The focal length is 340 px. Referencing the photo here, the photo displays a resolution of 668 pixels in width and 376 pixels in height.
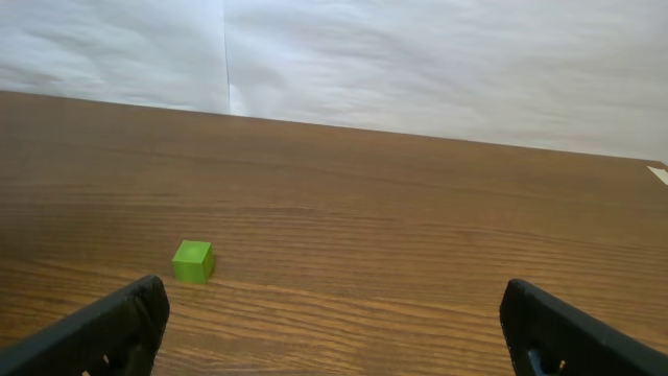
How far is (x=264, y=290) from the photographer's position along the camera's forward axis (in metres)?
0.308

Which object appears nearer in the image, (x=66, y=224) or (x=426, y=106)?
(x=66, y=224)

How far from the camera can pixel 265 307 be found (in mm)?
293

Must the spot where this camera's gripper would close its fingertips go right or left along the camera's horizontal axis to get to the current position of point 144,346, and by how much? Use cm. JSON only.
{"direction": "left", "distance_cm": 4.9}

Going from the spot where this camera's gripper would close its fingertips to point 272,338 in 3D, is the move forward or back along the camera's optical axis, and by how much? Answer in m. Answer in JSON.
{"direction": "forward", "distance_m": 0.169}

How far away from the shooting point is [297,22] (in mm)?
540

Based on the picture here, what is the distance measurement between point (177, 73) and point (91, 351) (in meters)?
0.627

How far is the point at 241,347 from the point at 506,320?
8.62 inches

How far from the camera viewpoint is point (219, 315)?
28.2 centimetres

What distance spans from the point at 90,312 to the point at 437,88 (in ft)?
1.948

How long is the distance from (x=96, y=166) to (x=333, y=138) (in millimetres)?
350

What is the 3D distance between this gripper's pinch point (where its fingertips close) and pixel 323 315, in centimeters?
20.5

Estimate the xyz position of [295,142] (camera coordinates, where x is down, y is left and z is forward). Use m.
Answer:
(-0.080, 0.060, 0.563)

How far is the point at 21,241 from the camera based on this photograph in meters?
0.332

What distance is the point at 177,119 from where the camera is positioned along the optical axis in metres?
0.598

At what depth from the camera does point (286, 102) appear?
0.617 metres

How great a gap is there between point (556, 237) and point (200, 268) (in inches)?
15.87

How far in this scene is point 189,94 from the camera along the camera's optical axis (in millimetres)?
623

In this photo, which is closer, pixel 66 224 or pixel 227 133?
pixel 66 224

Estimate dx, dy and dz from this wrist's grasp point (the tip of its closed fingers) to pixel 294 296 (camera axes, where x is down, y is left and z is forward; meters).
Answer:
(0.063, 0.034, 0.207)

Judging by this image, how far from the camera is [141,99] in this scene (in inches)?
25.07

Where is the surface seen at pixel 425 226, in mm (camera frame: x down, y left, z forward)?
(41, -111, 409)

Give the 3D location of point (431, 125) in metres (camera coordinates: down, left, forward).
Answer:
(-0.119, -0.180, 0.621)

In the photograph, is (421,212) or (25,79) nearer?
(421,212)

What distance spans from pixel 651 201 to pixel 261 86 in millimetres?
642

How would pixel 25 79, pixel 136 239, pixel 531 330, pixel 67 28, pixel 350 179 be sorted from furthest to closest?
pixel 25 79 → pixel 67 28 → pixel 350 179 → pixel 136 239 → pixel 531 330

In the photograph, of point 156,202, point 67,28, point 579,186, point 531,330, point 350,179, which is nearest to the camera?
point 531,330
